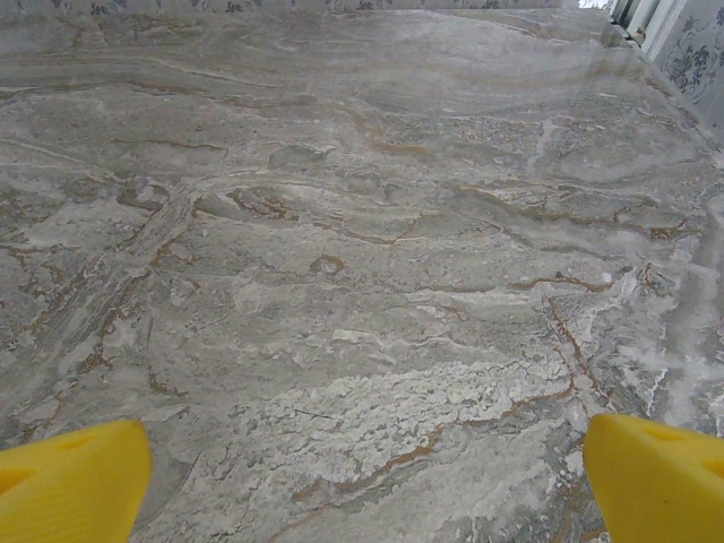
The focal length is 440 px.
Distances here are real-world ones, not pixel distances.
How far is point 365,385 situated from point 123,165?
179mm

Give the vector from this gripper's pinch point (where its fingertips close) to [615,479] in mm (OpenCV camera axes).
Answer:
(48, 5, -9)

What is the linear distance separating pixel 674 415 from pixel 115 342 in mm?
212

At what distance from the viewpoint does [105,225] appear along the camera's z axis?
21.0 centimetres

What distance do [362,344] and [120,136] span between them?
0.632 feet

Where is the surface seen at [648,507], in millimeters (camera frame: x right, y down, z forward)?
(49, 41, 75)

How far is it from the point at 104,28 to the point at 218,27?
0.282 ft

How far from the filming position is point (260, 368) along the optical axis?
6.57 inches

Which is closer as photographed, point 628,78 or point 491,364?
point 491,364

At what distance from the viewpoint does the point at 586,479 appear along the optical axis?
0.144 meters

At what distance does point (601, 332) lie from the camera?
0.586 ft

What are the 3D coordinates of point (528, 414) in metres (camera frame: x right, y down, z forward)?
(0.059, 0.051, 0.157)

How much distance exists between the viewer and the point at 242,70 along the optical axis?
29.9 cm

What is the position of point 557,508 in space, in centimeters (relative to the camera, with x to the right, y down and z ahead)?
(6.1, 7.5, 13.9)

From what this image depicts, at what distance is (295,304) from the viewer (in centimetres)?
18.5

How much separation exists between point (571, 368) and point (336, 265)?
0.104 metres

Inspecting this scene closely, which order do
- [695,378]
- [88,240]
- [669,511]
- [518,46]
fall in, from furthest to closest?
[518,46]
[88,240]
[695,378]
[669,511]

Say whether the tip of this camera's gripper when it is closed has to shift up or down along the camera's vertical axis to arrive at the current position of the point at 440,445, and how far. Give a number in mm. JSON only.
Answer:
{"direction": "down", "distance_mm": 24}

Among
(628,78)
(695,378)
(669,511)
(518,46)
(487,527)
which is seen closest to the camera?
(669,511)

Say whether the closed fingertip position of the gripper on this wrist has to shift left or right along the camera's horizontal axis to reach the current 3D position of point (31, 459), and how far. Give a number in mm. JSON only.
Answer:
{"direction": "left", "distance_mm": 57}

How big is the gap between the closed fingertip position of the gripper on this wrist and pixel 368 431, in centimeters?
6.3

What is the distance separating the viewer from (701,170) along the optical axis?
0.243m

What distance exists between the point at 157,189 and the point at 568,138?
232mm

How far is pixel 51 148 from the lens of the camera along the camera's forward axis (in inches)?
9.65

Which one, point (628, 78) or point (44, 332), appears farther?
point (628, 78)

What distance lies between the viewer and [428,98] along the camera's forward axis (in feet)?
0.924

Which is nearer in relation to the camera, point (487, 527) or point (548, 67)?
point (487, 527)
